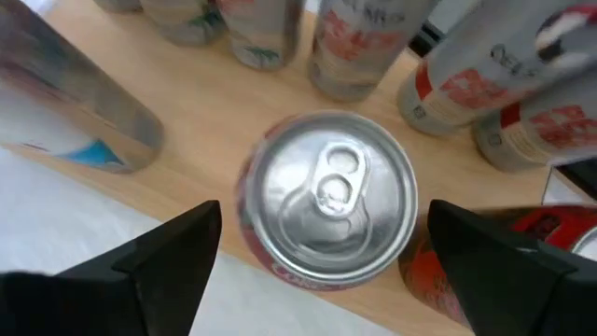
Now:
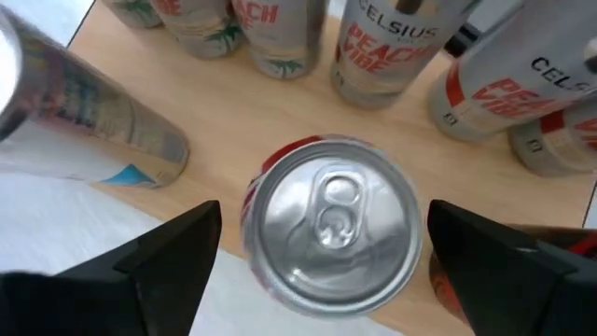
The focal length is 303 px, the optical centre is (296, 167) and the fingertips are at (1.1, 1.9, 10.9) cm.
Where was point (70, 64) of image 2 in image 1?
[42, 26]
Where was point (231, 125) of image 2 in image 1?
[208, 113]
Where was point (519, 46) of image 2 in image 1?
[479, 36]
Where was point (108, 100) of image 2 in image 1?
[80, 67]
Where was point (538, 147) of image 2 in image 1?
[498, 141]
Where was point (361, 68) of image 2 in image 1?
[337, 55]
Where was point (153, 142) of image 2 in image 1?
[124, 118]
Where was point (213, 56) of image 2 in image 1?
[191, 43]
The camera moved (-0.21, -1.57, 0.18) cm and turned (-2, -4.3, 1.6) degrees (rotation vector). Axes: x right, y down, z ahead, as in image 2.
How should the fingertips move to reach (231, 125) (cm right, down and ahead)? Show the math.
Same point in image 1: (208, 113)
Lens distortion: small
Corrected for the turn = (208, 113) rotated by (2, 4.3, -1.6) degrees = (230, 105)
Parallax in y = 105 - 125 = -20 px
Pixels from centre = 105 - 167 = -62 px
Depth = (focal length * move down - pixels from centre * move ahead) / parallax = (303 * (-1.57) - (-62) * 0.18) / (-20) = (-475.71 - (-11.16)) / (-20) = -464.55 / (-20) = 23.2 cm
Right of the camera = (x - centre x) * depth / focal length = (231 - 296) * 23.2 / 303 = -5.0 cm
Down from the camera = (y - centre y) * depth / focal length = (125 - 167) * 23.2 / 303 = -3.2 cm
Offset = (right, down, depth) - fingertips = (-5.0, -3.2, 23.2) - (1.1, 1.9, 10.9) = (-6.1, -5.1, 12.3) cm
Would closing now pinch that exact spot? no
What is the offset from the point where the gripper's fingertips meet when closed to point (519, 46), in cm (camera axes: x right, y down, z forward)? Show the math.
Same point in image 1: (479, 36)
Lens distortion: small
Corrected for the turn = (479, 36) rotated by (2, 4.3, -1.6) degrees = (511, 10)
Parallax in y = 10 - 46 = -36 px
Pixels from centre = 10 - 167 = -157 px
Depth = (focal length * move down - pixels from centre * move ahead) / parallax = (303 * (-1.57) - (-157) * 0.18) / (-36) = (-475.71 - (-28.26)) / (-36) = -447.45 / (-36) = 12.4 cm
Right of the camera = (x - centre x) * depth / focal length = (519 - 296) * 12.4 / 303 = 9.1 cm
Down from the camera = (y - centre y) * depth / focal length = (46 - 167) * 12.4 / 303 = -5.0 cm
Offset = (right, down, depth) - fingertips = (9.1, -5.0, 12.4) - (1.1, 1.9, 10.9) = (8.0, -6.9, 1.5) cm
Would closing now pinch that exact spot? no
